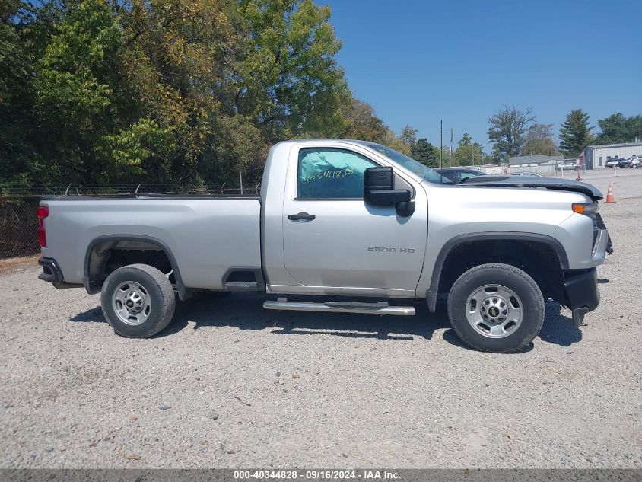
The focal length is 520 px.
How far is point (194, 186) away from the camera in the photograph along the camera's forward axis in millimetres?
18152

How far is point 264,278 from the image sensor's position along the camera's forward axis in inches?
216

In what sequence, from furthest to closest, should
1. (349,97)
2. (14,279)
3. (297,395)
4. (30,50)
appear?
(349,97) → (30,50) → (14,279) → (297,395)

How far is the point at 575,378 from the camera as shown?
4400 mm

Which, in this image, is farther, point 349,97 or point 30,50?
point 349,97

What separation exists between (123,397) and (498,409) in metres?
2.97

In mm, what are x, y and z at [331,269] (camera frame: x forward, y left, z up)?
(5227, -103, -283)

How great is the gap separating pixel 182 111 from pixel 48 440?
13732mm

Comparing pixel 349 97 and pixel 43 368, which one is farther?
pixel 349 97

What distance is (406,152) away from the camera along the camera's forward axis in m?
58.7

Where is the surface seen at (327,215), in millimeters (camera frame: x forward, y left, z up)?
(5148, -64, 257)

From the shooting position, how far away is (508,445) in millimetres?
3421

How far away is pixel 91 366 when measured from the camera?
4.89 meters

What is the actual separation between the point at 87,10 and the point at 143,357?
10.5 meters

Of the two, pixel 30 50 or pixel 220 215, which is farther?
pixel 30 50

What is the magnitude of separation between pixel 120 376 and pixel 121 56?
11.0m

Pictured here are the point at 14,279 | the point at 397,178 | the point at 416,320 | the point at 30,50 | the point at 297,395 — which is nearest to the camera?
the point at 297,395

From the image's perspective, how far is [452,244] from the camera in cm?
491

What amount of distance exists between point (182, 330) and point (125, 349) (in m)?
0.77

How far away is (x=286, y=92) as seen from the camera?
2640cm

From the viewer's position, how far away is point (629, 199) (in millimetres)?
19337

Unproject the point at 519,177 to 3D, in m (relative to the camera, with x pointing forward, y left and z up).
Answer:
(5.77, -2.21, 0.70)

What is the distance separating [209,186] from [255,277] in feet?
48.0
